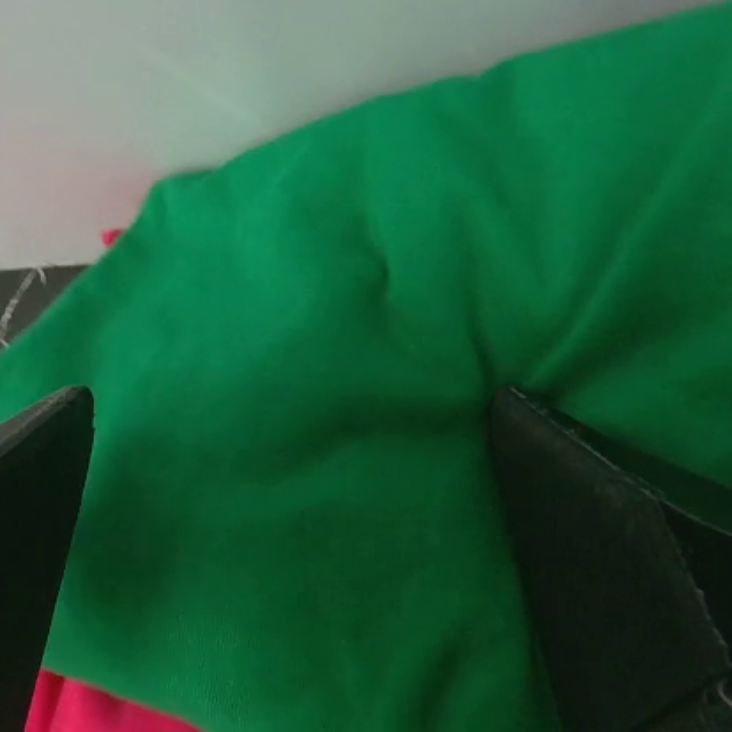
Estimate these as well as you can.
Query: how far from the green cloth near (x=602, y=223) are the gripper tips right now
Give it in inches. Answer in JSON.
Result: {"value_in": 3.0}
